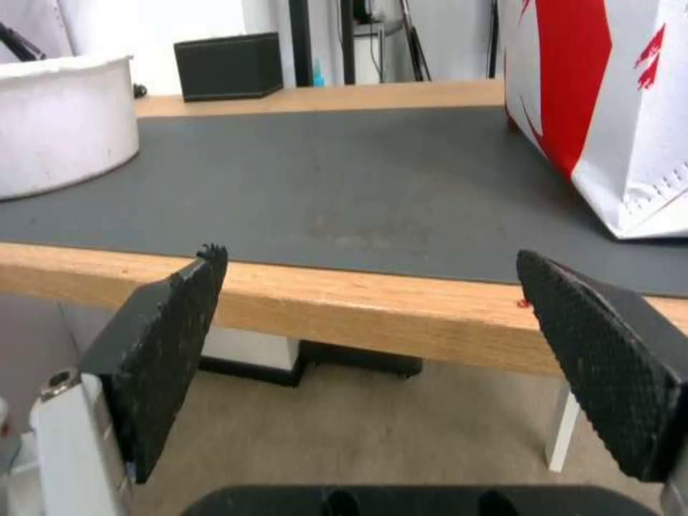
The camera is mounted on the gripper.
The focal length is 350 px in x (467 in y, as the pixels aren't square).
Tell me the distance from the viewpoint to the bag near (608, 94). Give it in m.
Around 0.209 m.
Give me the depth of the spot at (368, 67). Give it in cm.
The camera is 183.4 cm from the spot at (368, 67).
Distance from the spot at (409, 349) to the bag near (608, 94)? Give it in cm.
About 16.6 cm.
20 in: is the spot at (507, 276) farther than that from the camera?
no
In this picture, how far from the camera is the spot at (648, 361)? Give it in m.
The camera is 0.072 m from the spot at (648, 361).
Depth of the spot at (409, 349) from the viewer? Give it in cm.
Estimated at 21.2 cm.
